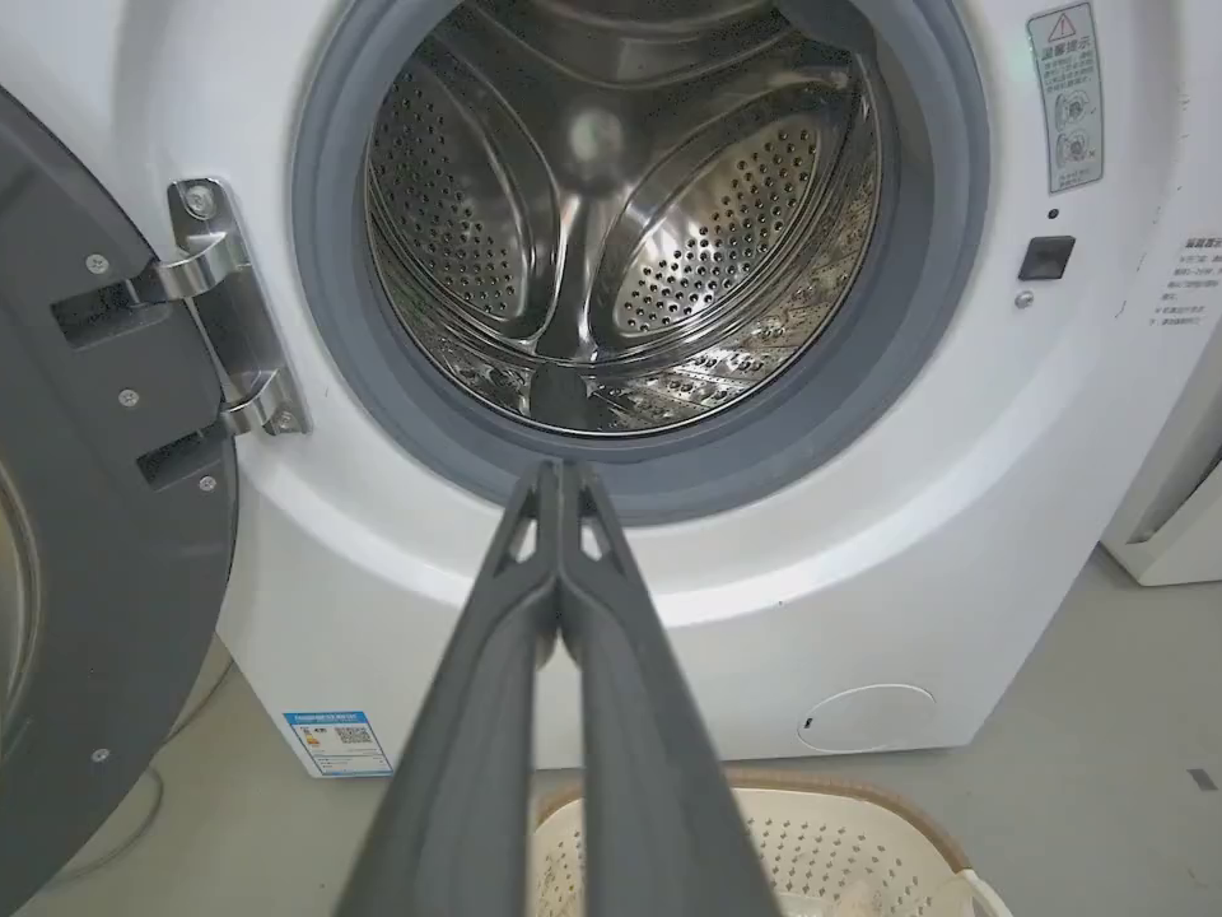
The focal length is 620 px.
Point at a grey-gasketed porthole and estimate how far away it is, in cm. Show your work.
Pixel: (908, 317)
Endpoints: (298, 263), (974, 263)
Span in the image = 974 - 298 = 676 px
Actual span ~ 33.8 cm
Distance from the camera = focal length * actual span / span in the image = 620 * 33.8 / 676 = 31.0 cm
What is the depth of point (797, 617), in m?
0.44
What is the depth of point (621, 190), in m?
0.65
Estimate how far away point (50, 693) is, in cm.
28.3
